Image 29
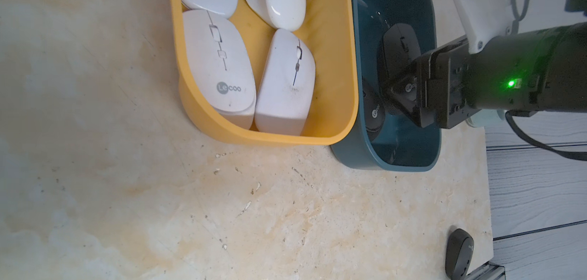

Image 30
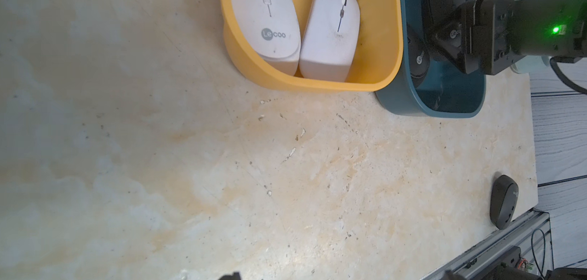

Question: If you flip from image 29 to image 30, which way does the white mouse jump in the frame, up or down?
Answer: Up.

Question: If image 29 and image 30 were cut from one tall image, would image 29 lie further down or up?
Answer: Up.

